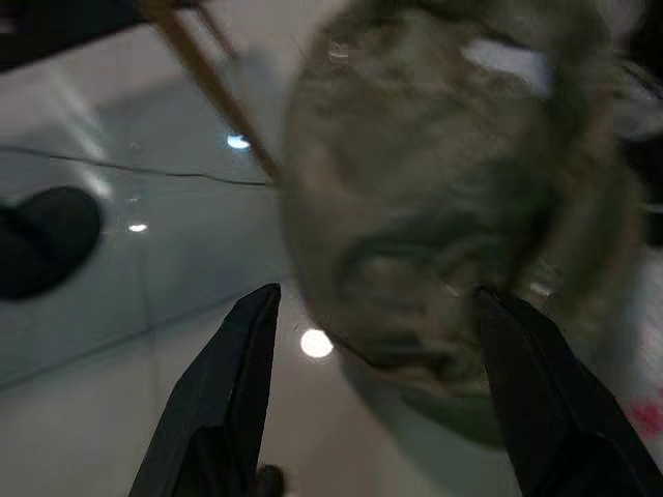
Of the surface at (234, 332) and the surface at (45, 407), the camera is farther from the surface at (45, 407).
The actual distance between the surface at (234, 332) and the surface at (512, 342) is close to 2.3 inches.
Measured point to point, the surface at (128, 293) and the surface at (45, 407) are 10.4 inches apart.
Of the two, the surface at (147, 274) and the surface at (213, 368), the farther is the surface at (147, 274).
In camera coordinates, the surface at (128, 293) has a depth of 36.6 inches.
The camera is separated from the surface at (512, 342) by 3.4 inches.
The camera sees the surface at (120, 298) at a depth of 36.6 inches.
